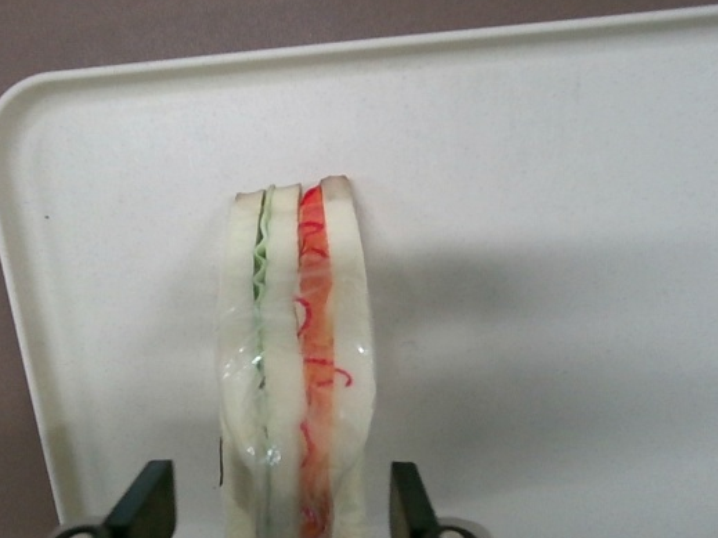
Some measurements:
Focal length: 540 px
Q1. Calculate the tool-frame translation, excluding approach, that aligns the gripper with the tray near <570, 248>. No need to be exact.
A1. It's 11 cm right and 7 cm up.

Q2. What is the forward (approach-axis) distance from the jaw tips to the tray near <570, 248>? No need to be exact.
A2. 7 cm from the fingertips.

